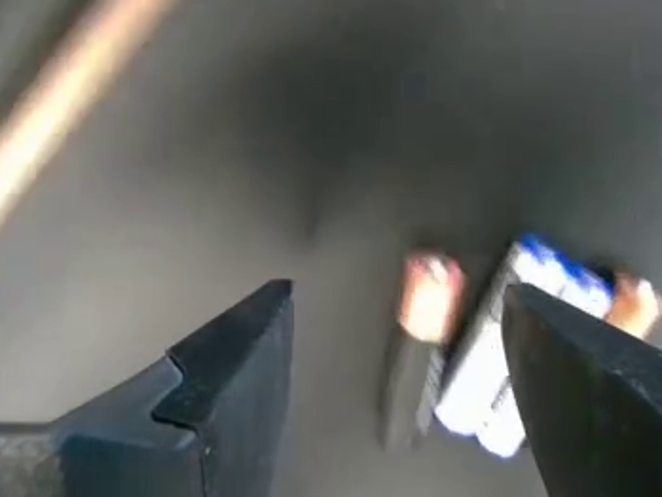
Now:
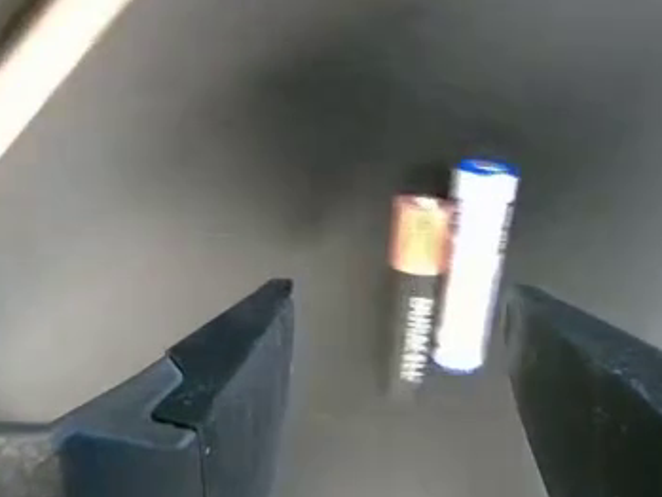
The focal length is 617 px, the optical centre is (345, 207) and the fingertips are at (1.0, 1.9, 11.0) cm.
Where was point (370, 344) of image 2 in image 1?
[372, 394]
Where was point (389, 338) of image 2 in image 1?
[391, 394]
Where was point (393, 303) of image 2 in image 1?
[397, 363]
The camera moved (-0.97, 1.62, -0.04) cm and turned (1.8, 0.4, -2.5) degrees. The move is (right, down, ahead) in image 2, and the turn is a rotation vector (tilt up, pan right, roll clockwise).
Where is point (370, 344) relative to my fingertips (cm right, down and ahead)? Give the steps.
In image 1: (372, 394)
Lens distortion: small
Without the rotation = (372, 394) rotated by (-1.8, -0.4, 2.5) degrees = (359, 416)
Parallax in y = 416 - 344 = 72 px
Pixels from centre = 416 - 207 = 209 px
Depth = (focal length * move down - pixels from centre * move ahead) / parallax = (617 * 1.62 - 209 * (-0.04)) / 72 = (999.54 - (-8.36)) / 72 = 1007.9 / 72 = 14.0 cm
Right of the camera = (x - centre x) * depth / focal length = (370 - 345) * 14.0 / 617 = 0.6 cm
Down from the camera = (y - centre y) * depth / focal length = (344 - 207) * 14.0 / 617 = 3.1 cm
From the fingertips = (right, down, depth) - fingertips = (0.6, 3.1, 14.0) - (1.0, 1.9, 11.0) = (-0.4, 1.2, 3.0) cm
If I closed now, would that point be between the fingertips? no
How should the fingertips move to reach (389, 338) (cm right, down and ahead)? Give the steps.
In image 1: (391, 394)
Lens distortion: small
Without the rotation = (391, 394) rotated by (-1.8, -0.4, 2.5) degrees = (378, 417)
Parallax in y = 417 - 338 = 79 px
Pixels from centre = 417 - 207 = 210 px
Depth = (focal length * move down - pixels from centre * move ahead) / parallax = (617 * 1.62 - 210 * (-0.04)) / 79 = (999.54 - (-8.4)) / 79 = 1007.94 / 79 = 12.8 cm
Right of the camera = (x - centre x) * depth / focal length = (389 - 345) * 12.8 / 617 = 0.9 cm
Down from the camera = (y - centre y) * depth / focal length = (338 - 207) * 12.8 / 617 = 2.7 cm
From the fingertips = (right, down, depth) - fingertips = (0.9, 2.7, 12.8) - (1.0, 1.9, 11.0) = (-0.1, 0.8, 1.8) cm
If I closed now, would that point be between the fingertips? maybe
